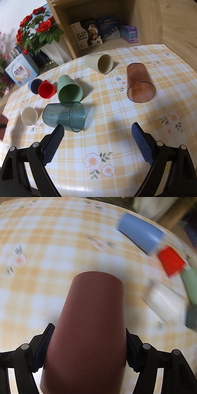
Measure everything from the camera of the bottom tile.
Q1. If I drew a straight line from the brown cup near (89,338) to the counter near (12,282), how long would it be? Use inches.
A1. Approx. 6.8 in

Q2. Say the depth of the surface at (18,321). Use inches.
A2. Approx. 5.6 in

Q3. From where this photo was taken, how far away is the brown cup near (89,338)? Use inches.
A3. Approx. 2.8 in

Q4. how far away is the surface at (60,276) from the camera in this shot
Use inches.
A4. Approx. 7.2 in

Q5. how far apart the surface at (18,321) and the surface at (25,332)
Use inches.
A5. Approx. 0.8 in

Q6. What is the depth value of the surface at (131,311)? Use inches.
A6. Approx. 7.9 in

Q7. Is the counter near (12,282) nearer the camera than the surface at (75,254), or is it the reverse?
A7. The counter near (12,282)

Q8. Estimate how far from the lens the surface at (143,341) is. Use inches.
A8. Approx. 7.6 in

